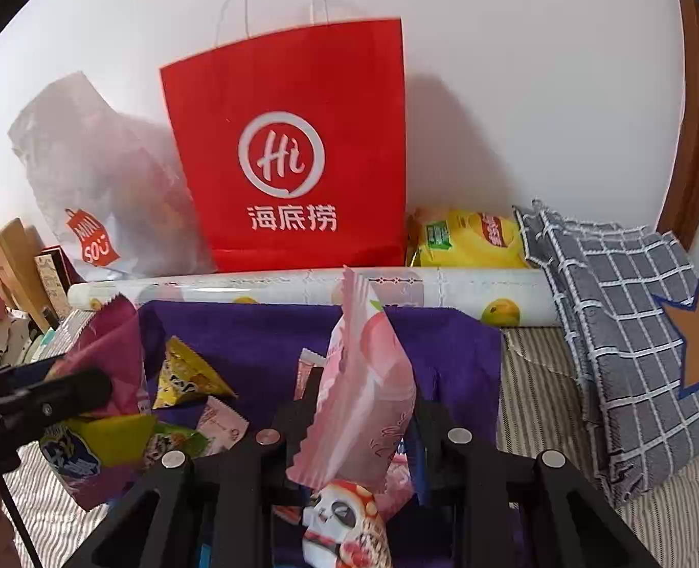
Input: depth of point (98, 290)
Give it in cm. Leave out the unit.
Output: 33.0
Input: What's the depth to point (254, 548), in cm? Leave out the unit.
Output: 4.1
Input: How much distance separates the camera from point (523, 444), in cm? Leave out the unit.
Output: 19.6
